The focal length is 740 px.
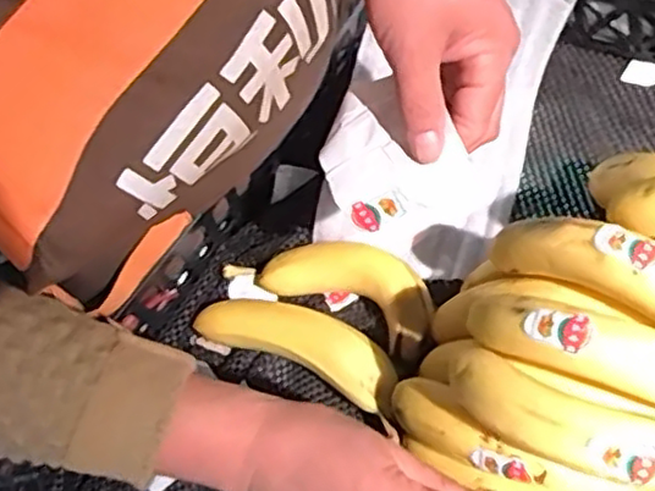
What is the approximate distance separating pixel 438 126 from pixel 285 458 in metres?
0.191

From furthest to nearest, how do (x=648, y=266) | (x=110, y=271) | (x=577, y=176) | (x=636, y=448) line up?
(x=577, y=176), (x=110, y=271), (x=648, y=266), (x=636, y=448)

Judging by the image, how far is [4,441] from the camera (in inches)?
15.16

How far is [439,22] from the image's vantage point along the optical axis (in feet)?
1.161

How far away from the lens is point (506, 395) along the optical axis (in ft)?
1.193

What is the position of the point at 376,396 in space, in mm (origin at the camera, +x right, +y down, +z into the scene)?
(33, 100, 494)

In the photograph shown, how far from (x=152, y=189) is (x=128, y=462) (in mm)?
190

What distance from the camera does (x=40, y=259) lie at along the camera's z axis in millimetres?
239

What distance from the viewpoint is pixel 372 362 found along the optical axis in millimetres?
507

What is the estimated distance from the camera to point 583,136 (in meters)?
0.581

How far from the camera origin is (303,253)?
1.874 ft

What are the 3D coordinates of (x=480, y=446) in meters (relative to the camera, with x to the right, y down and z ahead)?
(0.082, 0.108, 0.400)

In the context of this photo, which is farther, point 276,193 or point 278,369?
point 276,193

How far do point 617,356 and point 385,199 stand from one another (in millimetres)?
138

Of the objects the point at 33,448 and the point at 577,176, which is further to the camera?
the point at 577,176

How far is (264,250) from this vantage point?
23.91 inches

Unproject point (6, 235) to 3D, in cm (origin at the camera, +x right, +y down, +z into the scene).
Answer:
(-9.8, -0.3, 22.5)

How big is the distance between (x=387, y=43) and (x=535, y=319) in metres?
0.154

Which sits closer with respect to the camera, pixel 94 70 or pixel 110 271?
pixel 94 70

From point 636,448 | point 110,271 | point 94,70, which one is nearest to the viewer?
point 94,70

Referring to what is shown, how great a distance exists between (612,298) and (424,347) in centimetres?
15.8

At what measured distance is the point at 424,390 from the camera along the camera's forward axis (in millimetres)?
444

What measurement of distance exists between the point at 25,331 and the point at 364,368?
0.221 meters
